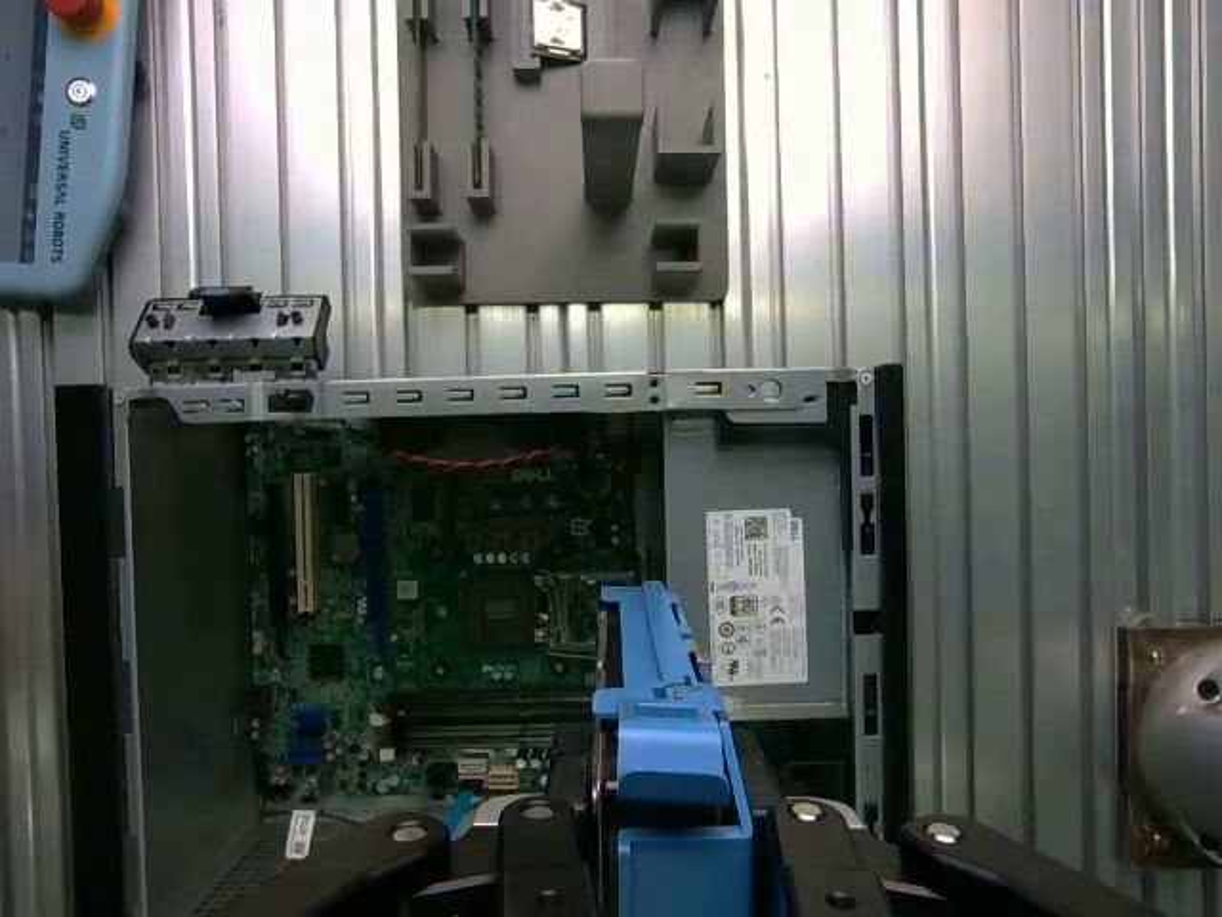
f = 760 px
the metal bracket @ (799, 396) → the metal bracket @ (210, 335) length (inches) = 10.8
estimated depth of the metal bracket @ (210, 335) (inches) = 14.0
